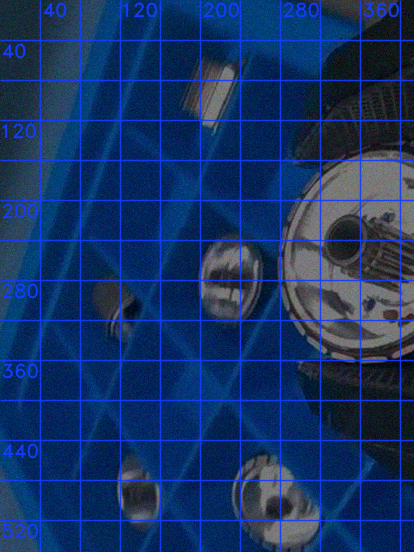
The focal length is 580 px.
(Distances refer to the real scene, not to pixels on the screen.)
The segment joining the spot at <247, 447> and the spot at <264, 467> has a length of 2.3 centimetres.
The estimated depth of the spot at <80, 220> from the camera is 26.7 centimetres.
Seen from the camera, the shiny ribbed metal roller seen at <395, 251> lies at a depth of 8.1 centimetres.
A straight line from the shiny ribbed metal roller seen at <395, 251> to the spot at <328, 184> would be 1.8 centimetres long.
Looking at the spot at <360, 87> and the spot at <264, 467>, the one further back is the spot at <264, 467>.
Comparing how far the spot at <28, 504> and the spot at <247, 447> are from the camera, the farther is the spot at <28, 504>.
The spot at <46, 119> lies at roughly 41.0 centimetres from the camera.
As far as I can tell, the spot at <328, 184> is 9.4 centimetres from the camera.
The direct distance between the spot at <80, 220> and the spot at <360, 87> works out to 20.6 centimetres.
